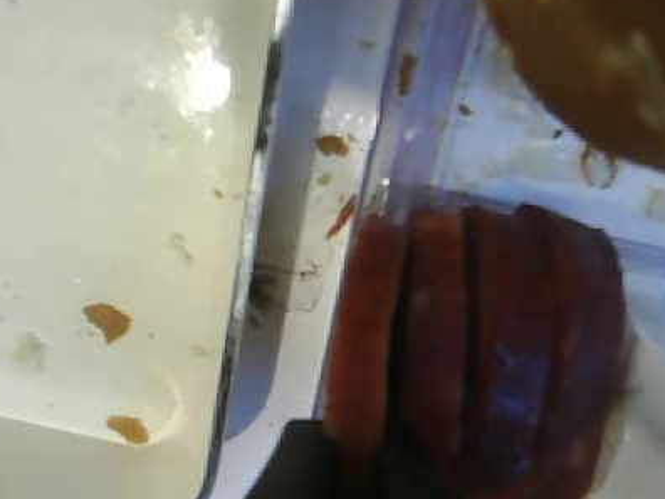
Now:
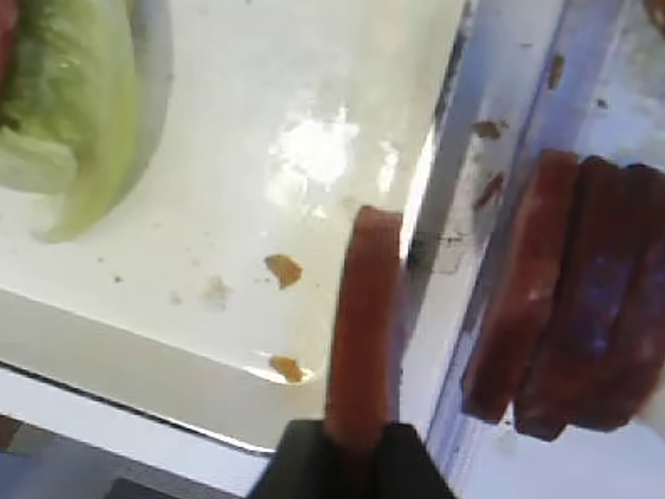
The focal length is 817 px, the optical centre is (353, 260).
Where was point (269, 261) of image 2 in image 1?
[89, 311]
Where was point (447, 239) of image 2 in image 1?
[299, 273]
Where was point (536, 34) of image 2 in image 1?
[379, 29]
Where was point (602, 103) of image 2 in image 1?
[465, 109]
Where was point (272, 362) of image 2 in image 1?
[111, 422]
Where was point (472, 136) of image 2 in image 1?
[315, 154]
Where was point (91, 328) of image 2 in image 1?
out of view
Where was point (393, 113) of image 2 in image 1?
[215, 132]
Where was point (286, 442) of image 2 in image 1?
on the gripper
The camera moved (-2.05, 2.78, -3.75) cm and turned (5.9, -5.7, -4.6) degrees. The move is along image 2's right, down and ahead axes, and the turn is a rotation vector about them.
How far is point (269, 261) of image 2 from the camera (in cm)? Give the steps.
In image 1: (89, 311)
Lens distortion: small
Corrected for the turn = (89, 311) rotated by (-5.9, 5.7, 4.6) degrees = (168, 376)
Shift in y = 376 - 261 = 115 px
Pixels from centre = 376 - 260 = 116 px
Depth = (focal length × move down - pixels from centre × move ahead) / shift = (817 × 2.78 - 116 × (-3.75)) / 115 = (2271.26 - (-435)) / 115 = 2706.26 / 115 = 23.5 cm
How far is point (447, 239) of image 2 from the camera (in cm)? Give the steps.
In image 1: (299, 273)
Lens distortion: small
Corrected for the turn = (299, 273) rotated by (-5.9, 5.7, 4.6) degrees = (376, 356)
Shift in y = 356 - 239 = 117 px
Pixels from centre = 356 - 260 = 96 px
Depth = (focal length × move down - pixels from centre × move ahead) / shift = (817 × 2.78 - 96 × (-3.75)) / 117 = (2271.26 - (-360)) / 117 = 2631.26 / 117 = 22.5 cm
